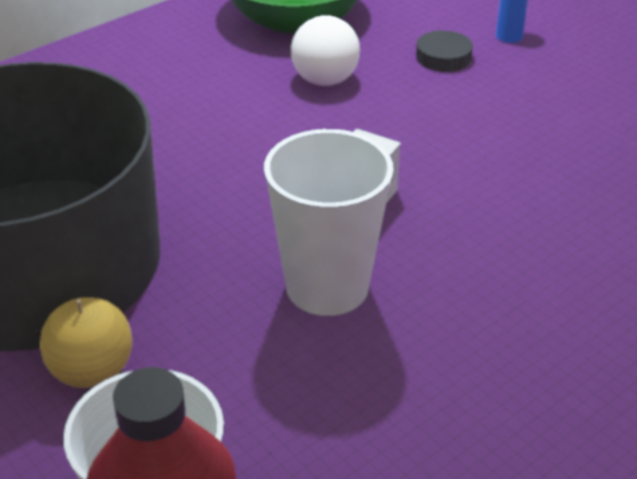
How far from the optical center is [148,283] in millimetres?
782

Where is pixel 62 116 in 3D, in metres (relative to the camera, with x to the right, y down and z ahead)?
(-0.204, -0.098, 0.834)

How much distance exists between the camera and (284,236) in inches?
28.42

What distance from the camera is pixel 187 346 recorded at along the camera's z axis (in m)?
0.738

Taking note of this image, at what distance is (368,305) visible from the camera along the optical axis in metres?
0.770

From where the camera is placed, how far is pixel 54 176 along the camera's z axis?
34.36 inches

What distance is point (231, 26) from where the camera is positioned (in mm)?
1082

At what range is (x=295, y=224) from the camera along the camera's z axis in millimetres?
702

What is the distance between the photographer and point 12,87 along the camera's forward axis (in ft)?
2.677

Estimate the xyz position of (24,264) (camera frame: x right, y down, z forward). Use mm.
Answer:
(-191, 17, 683)

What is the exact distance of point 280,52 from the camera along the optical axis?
1.040m

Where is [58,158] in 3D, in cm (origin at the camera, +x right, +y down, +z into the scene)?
(-21.4, -6.6, 86.1)
